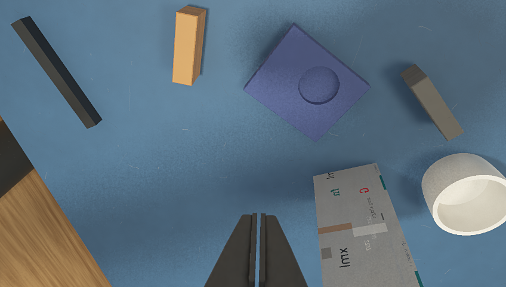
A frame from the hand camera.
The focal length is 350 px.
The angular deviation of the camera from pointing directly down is 31 deg.
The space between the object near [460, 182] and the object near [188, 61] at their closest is 25 cm.
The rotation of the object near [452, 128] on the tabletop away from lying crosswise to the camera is 49 deg.
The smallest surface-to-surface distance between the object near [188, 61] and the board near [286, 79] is 4 cm.
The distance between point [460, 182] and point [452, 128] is 5 cm.
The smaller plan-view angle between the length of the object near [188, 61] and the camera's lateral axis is 80 deg.
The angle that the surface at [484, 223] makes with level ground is 90 deg.
